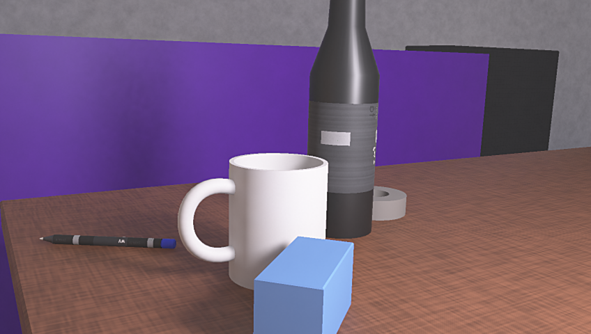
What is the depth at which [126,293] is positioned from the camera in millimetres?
351

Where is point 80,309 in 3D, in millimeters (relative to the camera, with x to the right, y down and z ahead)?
(-128, 85, 328)

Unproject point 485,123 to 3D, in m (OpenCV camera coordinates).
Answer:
(0.741, -0.170, 2.154)

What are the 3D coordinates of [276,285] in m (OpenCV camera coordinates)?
(-0.009, 0.059, 0.273)

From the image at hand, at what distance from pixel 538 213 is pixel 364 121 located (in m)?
0.239

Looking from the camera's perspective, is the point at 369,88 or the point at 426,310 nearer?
the point at 426,310

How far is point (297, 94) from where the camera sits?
43.72 inches

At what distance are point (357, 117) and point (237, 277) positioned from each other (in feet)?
0.550

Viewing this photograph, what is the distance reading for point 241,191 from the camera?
13.98 inches

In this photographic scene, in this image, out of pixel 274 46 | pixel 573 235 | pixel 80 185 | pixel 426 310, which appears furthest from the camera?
pixel 274 46

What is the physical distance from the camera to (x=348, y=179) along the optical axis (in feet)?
1.513

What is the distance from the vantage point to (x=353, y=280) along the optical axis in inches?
15.06

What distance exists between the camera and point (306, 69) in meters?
1.111

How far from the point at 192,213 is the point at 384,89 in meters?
0.929

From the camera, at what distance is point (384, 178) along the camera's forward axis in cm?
72.2

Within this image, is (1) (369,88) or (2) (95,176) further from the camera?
(2) (95,176)

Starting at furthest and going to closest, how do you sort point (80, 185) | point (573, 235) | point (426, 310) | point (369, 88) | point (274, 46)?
point (274, 46) → point (80, 185) → point (573, 235) → point (369, 88) → point (426, 310)

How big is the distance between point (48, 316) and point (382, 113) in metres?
0.993

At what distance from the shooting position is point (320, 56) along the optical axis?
0.460m

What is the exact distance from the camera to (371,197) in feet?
1.575

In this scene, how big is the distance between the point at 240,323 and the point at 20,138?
69.9 cm

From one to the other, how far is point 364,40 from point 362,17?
0.020m
